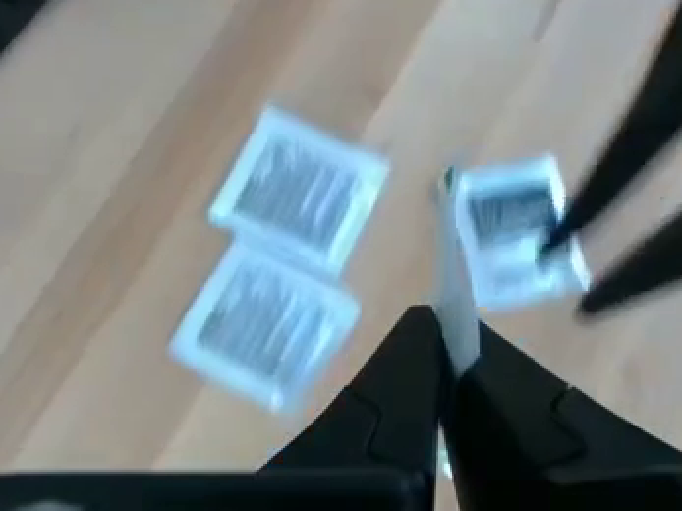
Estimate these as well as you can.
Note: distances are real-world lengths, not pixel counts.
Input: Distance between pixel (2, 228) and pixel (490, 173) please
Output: 19.2 cm
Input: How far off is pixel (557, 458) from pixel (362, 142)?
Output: 21.6 cm
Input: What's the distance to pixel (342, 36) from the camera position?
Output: 27.5 cm
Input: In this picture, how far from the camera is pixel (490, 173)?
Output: 26.4 cm
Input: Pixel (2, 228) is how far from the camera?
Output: 25.2 cm
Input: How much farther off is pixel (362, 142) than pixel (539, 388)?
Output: 19.1 cm
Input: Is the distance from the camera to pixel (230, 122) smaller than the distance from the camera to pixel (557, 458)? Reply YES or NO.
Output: NO
